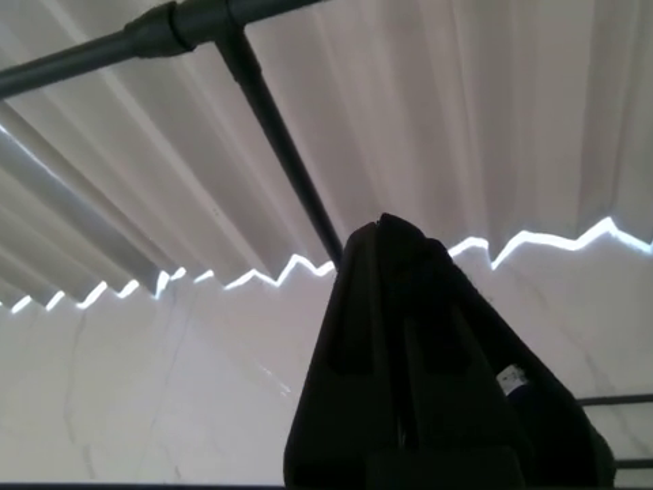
pixel [245, 191] z distance from camera: 4.3 feet
closer to viewer pixel [327, 76] vs pixel [95, 200]: pixel [327, 76]
depth to pixel [55, 466]: 4.7 feet
pixel [542, 140] camera range: 3.5 feet
pixel [19, 332] distance from lens: 6.1 feet
